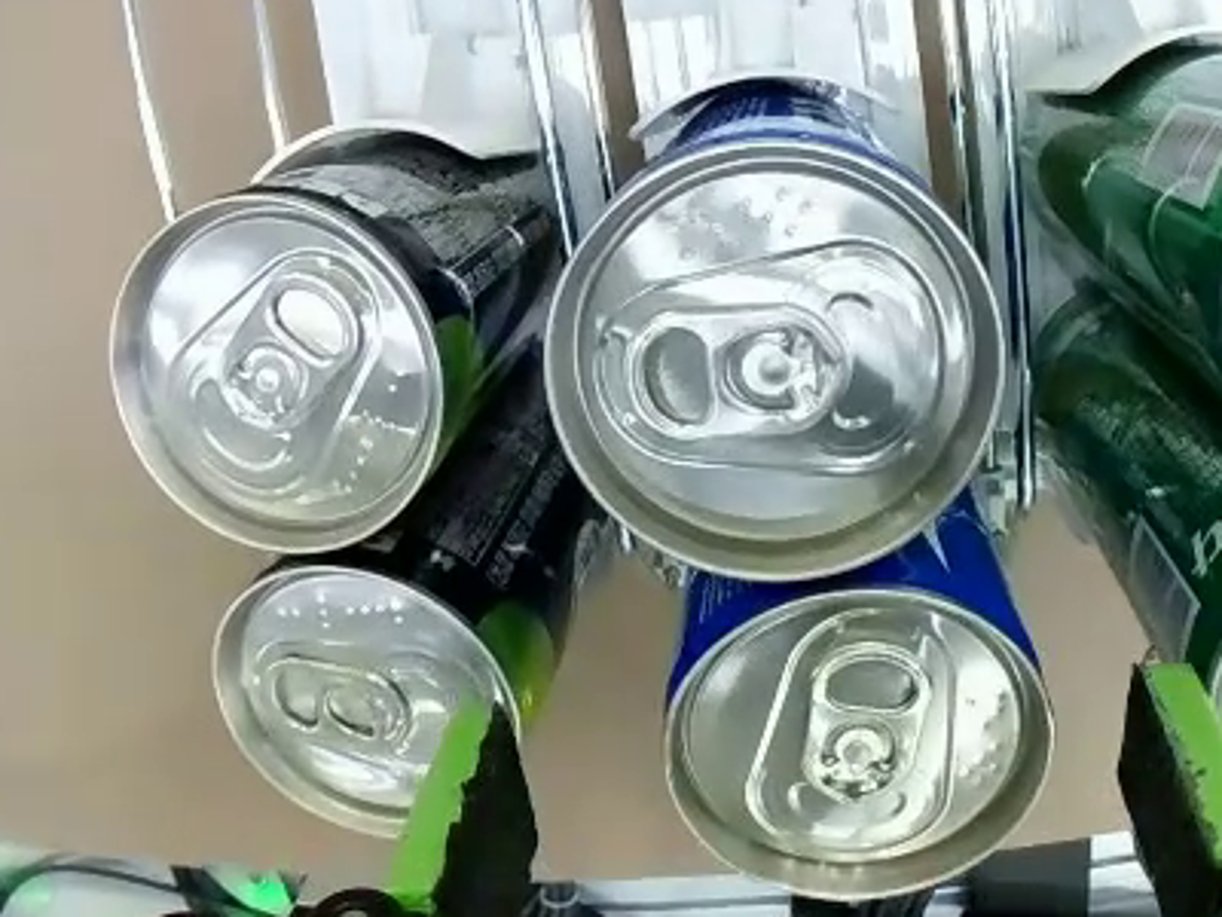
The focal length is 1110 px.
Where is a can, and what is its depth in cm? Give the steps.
Position in the image: (777, 331)
Edge pixels: (611, 511), (929, 193)
Span in the image = √((929 − 611)² + (511 − 193)²) = 450 px
Actual span ≈ 5.2 cm
Distance from the camera = focal length × actual span / span in the image = 1110 × 5.2 / 450 = 12.8 cm
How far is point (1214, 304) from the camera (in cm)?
12.0
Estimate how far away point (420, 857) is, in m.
0.110
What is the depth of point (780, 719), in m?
0.139
